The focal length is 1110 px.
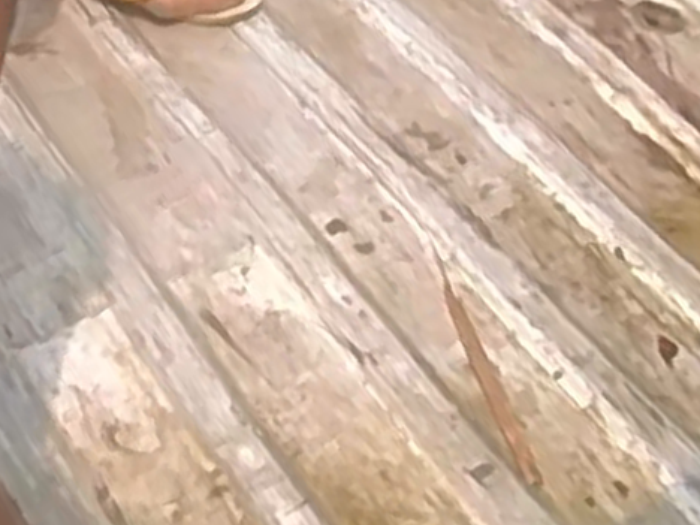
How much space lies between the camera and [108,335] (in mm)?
779

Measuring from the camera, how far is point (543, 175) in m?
0.939

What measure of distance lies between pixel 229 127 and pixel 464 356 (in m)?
0.271

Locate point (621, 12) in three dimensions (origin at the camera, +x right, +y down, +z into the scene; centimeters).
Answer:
(25.1, -23.9, 108.9)

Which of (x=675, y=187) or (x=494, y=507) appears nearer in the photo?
(x=494, y=507)

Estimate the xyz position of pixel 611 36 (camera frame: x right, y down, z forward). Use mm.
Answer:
(236, -211, 1065)

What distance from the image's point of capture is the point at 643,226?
3.022ft

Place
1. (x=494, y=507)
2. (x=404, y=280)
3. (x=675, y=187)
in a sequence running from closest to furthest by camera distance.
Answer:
(x=494, y=507), (x=404, y=280), (x=675, y=187)

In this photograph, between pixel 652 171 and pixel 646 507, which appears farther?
pixel 652 171

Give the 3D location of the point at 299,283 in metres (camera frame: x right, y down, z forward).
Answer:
(-0.040, 0.015, 0.834)

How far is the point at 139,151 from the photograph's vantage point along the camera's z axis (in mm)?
894

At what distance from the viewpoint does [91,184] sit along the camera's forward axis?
2.812 feet

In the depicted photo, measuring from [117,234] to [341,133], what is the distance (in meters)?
0.216

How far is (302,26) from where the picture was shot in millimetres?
1024

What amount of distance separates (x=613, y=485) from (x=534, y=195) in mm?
249

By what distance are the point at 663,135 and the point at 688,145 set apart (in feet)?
0.071

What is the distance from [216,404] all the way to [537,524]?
0.217m

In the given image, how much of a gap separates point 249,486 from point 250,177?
260 mm

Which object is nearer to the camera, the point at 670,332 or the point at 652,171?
the point at 670,332

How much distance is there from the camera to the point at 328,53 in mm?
1004

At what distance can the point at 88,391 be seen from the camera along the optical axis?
2.488ft

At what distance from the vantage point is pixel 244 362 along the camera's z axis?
78.9cm

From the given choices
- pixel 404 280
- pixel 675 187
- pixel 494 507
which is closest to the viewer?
pixel 494 507
